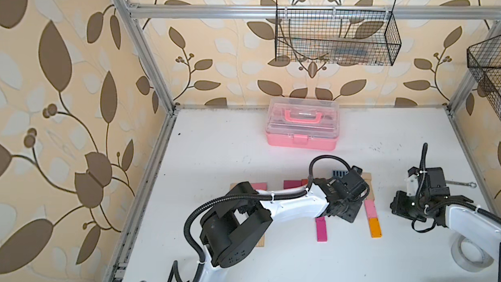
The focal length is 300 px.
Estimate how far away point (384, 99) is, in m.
1.239
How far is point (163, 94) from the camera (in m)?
1.200
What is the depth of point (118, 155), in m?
0.926
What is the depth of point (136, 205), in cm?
100.7
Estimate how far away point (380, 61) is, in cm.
89.1
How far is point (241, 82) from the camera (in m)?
1.165
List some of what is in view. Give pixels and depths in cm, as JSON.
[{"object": "magenta block", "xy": [322, 233], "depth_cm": 88.3}, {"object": "pink plastic storage box", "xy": [304, 124], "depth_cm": 101.4}]
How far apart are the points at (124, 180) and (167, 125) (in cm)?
33.5
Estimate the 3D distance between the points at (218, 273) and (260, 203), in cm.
17.3
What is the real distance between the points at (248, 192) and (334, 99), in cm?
79.7
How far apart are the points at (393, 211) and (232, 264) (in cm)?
48.2
